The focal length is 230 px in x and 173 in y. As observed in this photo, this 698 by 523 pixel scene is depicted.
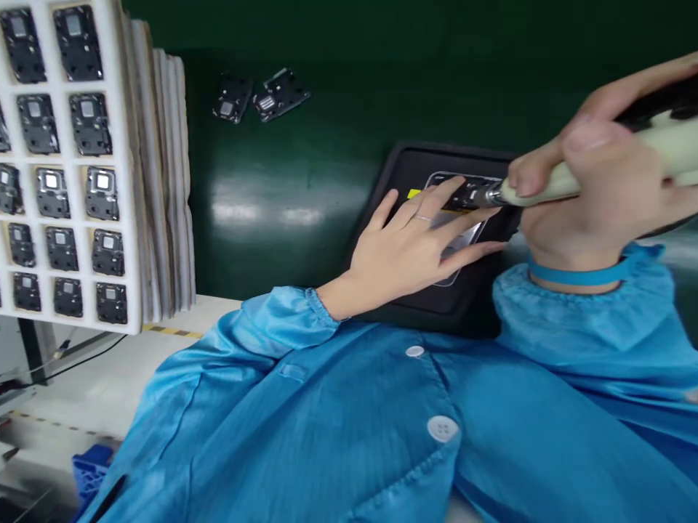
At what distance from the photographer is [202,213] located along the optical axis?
0.29m

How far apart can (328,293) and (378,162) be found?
0.686 ft

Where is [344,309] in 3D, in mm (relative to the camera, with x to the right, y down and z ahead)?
(-6, 70, 261)

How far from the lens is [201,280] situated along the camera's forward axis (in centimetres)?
31.3

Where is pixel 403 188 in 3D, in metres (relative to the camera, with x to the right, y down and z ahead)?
(0.057, -0.109, 0.293)

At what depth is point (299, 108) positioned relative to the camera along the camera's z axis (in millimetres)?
273

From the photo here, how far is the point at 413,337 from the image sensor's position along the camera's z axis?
32.8cm

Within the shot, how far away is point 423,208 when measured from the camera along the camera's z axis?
0.866 feet

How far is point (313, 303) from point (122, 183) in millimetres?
259

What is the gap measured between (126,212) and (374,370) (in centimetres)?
33.4

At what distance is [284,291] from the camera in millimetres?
281

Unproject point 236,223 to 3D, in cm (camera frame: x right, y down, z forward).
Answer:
(-15.2, -7.0, 29.7)

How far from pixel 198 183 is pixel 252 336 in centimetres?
28.4

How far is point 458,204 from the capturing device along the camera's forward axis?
0.30 meters

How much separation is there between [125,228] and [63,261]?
0.369 ft

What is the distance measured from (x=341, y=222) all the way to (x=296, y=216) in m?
0.06

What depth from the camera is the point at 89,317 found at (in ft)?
0.69

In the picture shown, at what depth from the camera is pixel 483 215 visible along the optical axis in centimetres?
29.2
